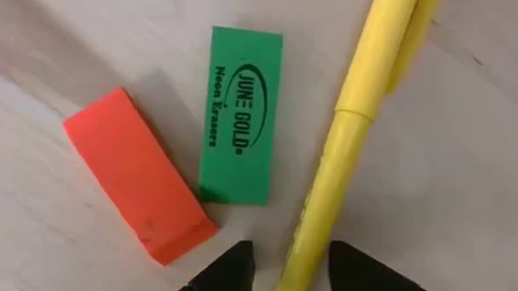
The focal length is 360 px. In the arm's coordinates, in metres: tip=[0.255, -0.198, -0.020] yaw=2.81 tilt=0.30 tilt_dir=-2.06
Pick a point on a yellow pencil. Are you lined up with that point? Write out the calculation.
Yellow pencil: pixel (333, 184)
Where the gripper would land: (296, 259)
Gap right in the picture ≈ 0.008 m
Gap up in the picture ≈ 0.023 m
Picture right, in the arm's axes = (cos(yaw), sin(yaw)) = (cos(2.81), sin(2.81)) = (-0.946, 0.326)
Picture up, in the arm's axes = (-sin(yaw), cos(yaw)) = (-0.326, -0.946)
Move = gap right × picture right + gap up × picture up = 0.008 × (-0.946, 0.326) + 0.023 × (-0.326, -0.946) = (-0.015, -0.019) m
New position = tip + move = (0.255, -0.198) + (-0.015, -0.019) = (0.240, -0.217) m
Distance to move = √((-0.015)² + (-0.019)²) = 0.024 m
Lined up (within 0.02 m)? 0.024 ≥ 0.02, so no
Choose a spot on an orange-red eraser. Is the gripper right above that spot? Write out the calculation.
Orange-red eraser: pixel (137, 175)
Where the gripper would land: (296, 259)
Gap right in the picture ≈ -0.044 m
Gap up in the picture ≈ 0.025 m
Picture right, in the arm's axes = (cos(yaw), sin(yaw)) = (cos(2.81), sin(2.81)) = (-0.946, 0.326)
Picture up, in the arm's axes = (-sin(yaw), cos(yaw)) = (-0.326, -0.946)
Move = gap right × picture right + gap up × picture up = -0.044 × (-0.946, 0.326) + 0.025 × (-0.326, -0.946) = (0.033, -0.038) m
New position = tip + move = (0.255, -0.198) + (0.033, -0.038) = (0.288, -0.236) m
Distance to move = √(0.033² + (-0.038)²) = 0.050 m
Lined up (within 0.02 m)? 0.050 ≥ 0.02, so no
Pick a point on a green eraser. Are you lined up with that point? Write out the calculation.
Green eraser: pixel (238, 130)
Where the gripper would land: (296, 259)
Gap right in the picture ≈ -0.017 m
Gap up in the picture ≈ 0.037 m
Picture right, in the arm's axes = (cos(yaw), sin(yaw)) = (cos(2.81), sin(2.81)) = (-0.946, 0.326)
Picture up, in the arm's axes = (-sin(yaw), cos(yaw)) = (-0.326, -0.946)
Move = gap right × picture right + gap up × picture up = -0.017 × (-0.946, 0.326) + 0.037 × (-0.326, -0.946) = (0.004, -0.041) m
New position = tip + move = (0.255, -0.198) + (0.004, -0.041) = (0.259, -0.239) m
Distance to move = √(0.004² + (-0.041)²) = 0.041 m
Lined up (within 0.02 m)? 0.041 ≥ 0.02, so no
